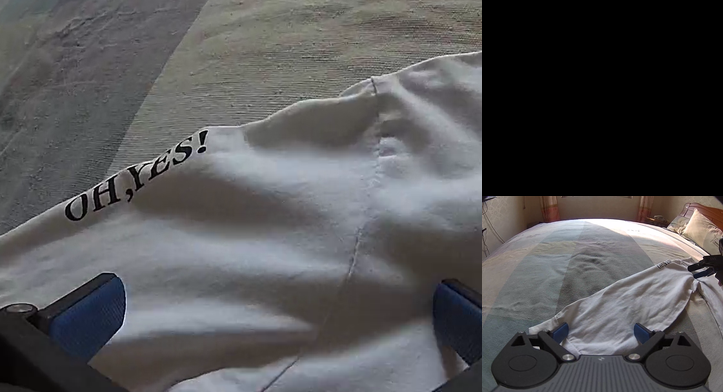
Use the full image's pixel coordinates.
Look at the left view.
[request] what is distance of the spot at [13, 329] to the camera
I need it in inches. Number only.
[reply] 3.2
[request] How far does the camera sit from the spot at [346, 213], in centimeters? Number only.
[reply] 17.5
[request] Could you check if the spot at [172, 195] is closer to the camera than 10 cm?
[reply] no
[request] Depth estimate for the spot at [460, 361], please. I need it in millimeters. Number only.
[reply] 129
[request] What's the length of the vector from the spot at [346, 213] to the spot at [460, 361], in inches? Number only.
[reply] 2.7
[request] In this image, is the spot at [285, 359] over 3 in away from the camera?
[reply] yes
